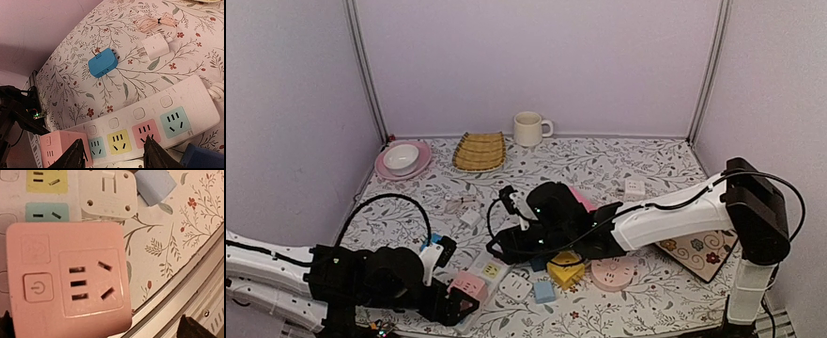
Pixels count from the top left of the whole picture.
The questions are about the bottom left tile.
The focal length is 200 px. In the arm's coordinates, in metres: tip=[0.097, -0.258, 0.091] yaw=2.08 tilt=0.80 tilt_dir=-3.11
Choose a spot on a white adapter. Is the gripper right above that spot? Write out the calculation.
White adapter: pixel (106, 191)
Spot straight below the gripper: (96, 330)
Error right in the picture ≈ 0.042 m
Error up in the picture ≈ 0.107 m
Picture right, in the arm's axes = (cos(yaw), sin(yaw)) = (cos(2.08), sin(2.08)) = (-0.487, 0.873)
Picture up, in the arm's axes = (-sin(yaw), cos(yaw)) = (-0.873, -0.487)
Move = error right × picture right + error up × picture up = 0.042 × (-0.487, 0.873) + 0.107 × (-0.873, -0.487) = (-0.114, -0.015) m
New position = tip + move = (0.097, -0.258) + (-0.114, -0.015) = (-0.017, -0.273) m
Length of the move = √((-0.114)² + (-0.015)²) = 0.115 m
Lined up (within 0.02 m)? 0.115 ≥ 0.02, so no
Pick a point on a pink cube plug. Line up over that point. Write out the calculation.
Pink cube plug: pixel (67, 284)
Spot straight below the gripper: (96, 330)
Error right in the picture ≈ -0.017 m
Error up in the picture ≈ 0.025 m
Picture right, in the arm's axes = (cos(yaw), sin(yaw)) = (cos(2.08), sin(2.08)) = (-0.487, 0.873)
Picture up, in the arm's axes = (-sin(yaw), cos(yaw)) = (-0.873, -0.487)
Move = error right × picture right + error up × picture up = -0.017 × (-0.487, 0.873) + 0.025 × (-0.873, -0.487) = (-0.014, -0.027) m
New position = tip + move = (0.097, -0.258) + (-0.014, -0.027) = (0.083, -0.285) m
Length of the move = √((-0.014)² + (-0.027)²) = 0.030 m
Lined up already (within 0.02 m)? 0.030 ≥ 0.02, so no
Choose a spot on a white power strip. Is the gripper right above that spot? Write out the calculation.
White power strip: pixel (13, 176)
Spot straight below the gripper: (96, 330)
Error right in the picture ≈ -0.046 m
Error up in the picture ≈ 0.101 m
Picture right, in the arm's axes = (cos(yaw), sin(yaw)) = (cos(2.08), sin(2.08)) = (-0.487, 0.873)
Picture up, in the arm's axes = (-sin(yaw), cos(yaw)) = (-0.873, -0.487)
Move = error right × picture right + error up × picture up = -0.046 × (-0.487, 0.873) + 0.101 × (-0.873, -0.487) = (-0.066, -0.089) m
New position = tip + move = (0.097, -0.258) + (-0.066, -0.089) = (0.031, -0.347) m
Length of the move = √((-0.066)² + (-0.089)²) = 0.111 m
Lined up (within 0.02 m)? 0.111 ≥ 0.02, so no
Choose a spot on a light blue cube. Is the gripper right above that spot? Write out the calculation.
Light blue cube: pixel (154, 183)
Spot straight below the gripper: (96, 330)
Error right in the picture ≈ 0.092 m
Error up in the picture ≈ 0.122 m
Picture right, in the arm's axes = (cos(yaw), sin(yaw)) = (cos(2.08), sin(2.08)) = (-0.487, 0.873)
Picture up, in the arm's axes = (-sin(yaw), cos(yaw)) = (-0.873, -0.487)
Move = error right × picture right + error up × picture up = 0.092 × (-0.487, 0.873) + 0.122 × (-0.873, -0.487) = (-0.151, 0.021) m
New position = tip + move = (0.097, -0.258) + (-0.151, 0.021) = (-0.054, -0.237) m
Length of the move = √((-0.151)² + 0.021²) = 0.152 m
Lined up (within 0.02 m)? 0.152 ≥ 0.02, so no
